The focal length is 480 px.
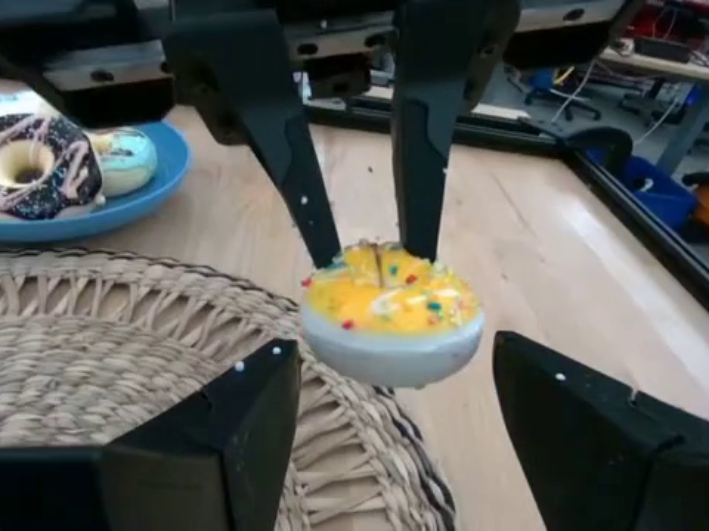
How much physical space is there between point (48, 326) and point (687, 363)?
0.394 meters

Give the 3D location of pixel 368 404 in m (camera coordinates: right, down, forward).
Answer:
(0.007, 0.070, 0.238)

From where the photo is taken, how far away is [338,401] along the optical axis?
9.34 inches

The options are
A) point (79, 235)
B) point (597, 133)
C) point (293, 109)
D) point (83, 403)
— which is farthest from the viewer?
point (597, 133)

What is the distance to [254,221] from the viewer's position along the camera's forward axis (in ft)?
1.196

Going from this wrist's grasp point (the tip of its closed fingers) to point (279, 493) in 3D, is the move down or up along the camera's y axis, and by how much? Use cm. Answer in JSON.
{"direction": "down", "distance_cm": 2.1}

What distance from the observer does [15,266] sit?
272 mm

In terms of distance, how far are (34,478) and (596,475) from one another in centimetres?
6.9

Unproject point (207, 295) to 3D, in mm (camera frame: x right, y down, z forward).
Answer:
(-87, 18, 281)

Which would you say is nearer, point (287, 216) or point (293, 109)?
point (293, 109)

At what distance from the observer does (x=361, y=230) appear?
0.381 meters

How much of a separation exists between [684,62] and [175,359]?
8.610 ft

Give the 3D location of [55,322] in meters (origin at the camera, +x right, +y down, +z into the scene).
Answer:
(-0.155, 0.030, 0.244)

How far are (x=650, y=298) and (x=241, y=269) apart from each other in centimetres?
31.9

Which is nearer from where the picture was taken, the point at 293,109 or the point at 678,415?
the point at 678,415

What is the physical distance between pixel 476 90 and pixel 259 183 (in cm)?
28.8

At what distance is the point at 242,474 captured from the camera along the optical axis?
0.210 feet

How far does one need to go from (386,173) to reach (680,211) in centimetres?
256.6

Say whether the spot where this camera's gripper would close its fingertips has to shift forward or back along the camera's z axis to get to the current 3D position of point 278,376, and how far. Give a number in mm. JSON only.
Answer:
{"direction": "back", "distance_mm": 29}

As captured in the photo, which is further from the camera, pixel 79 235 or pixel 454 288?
pixel 79 235

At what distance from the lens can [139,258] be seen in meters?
0.298

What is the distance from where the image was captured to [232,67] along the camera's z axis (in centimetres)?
11.5

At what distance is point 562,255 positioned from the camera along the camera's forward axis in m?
0.410

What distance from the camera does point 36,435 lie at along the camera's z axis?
194mm

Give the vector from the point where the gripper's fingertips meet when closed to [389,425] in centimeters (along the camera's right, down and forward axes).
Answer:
(0.6, 5.8, 12.1)

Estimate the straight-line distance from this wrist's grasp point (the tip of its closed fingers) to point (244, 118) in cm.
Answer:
7.0

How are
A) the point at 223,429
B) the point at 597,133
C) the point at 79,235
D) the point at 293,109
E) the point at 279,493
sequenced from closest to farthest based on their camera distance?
the point at 223,429 < the point at 279,493 < the point at 293,109 < the point at 79,235 < the point at 597,133
